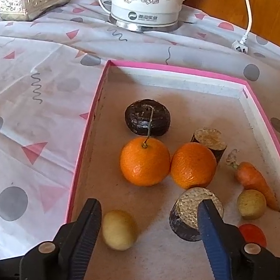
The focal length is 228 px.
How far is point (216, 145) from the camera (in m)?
0.199
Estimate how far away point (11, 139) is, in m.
0.202
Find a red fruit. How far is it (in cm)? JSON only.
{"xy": [252, 234], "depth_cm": 14.9}
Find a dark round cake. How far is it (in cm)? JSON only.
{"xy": [147, 116], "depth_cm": 21.3}
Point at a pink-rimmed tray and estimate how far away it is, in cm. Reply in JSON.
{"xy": [242, 126], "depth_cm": 25.9}
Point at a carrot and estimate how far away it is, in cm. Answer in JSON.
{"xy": [256, 180], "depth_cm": 18.9}
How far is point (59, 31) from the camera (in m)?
0.379
